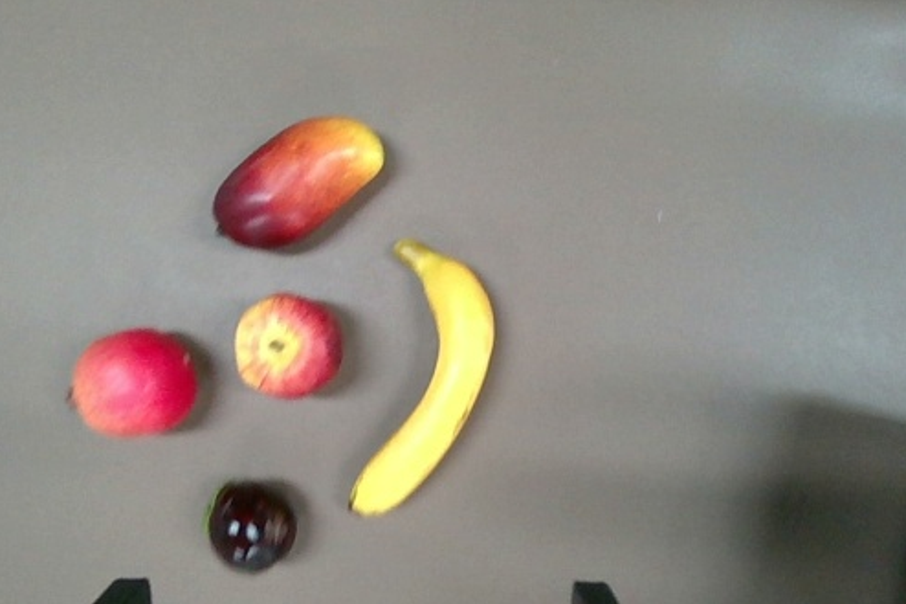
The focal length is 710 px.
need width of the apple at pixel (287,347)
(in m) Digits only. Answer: 0.066
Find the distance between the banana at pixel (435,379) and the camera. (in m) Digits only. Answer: 0.475
